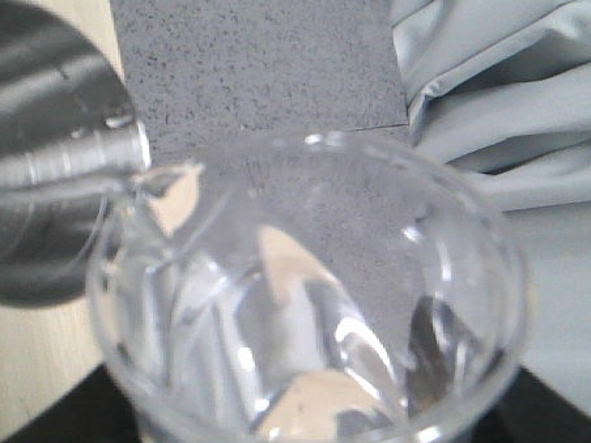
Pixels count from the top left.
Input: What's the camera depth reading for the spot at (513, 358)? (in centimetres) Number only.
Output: 9.2
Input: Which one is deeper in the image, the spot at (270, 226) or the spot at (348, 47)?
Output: spot at (348, 47)
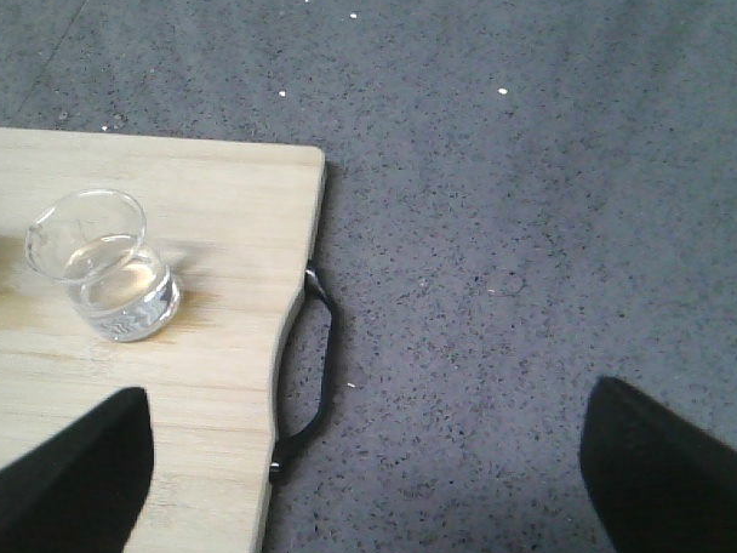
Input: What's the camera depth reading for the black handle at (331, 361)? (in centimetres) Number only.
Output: 29.8
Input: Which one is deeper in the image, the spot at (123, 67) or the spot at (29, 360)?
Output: spot at (123, 67)
